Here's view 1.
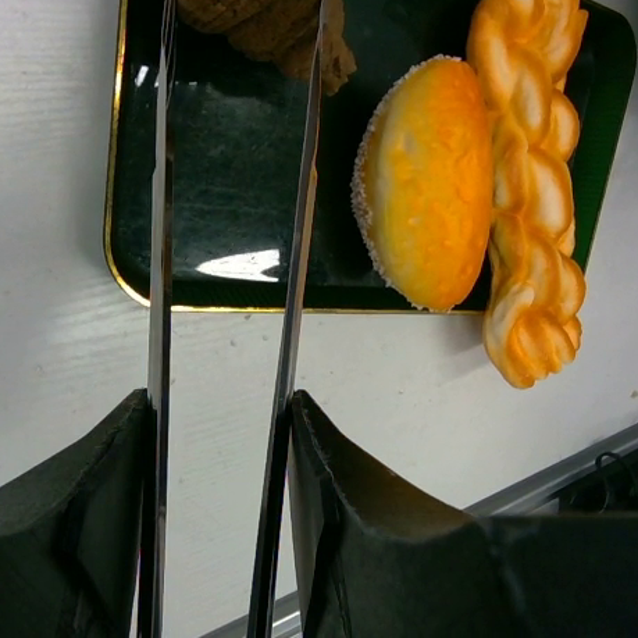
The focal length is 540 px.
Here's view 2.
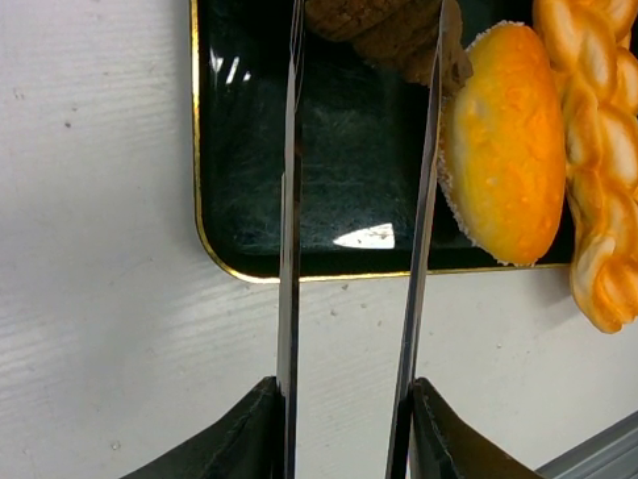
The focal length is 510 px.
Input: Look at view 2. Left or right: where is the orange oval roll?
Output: right
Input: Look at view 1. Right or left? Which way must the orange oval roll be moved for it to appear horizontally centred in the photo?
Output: left
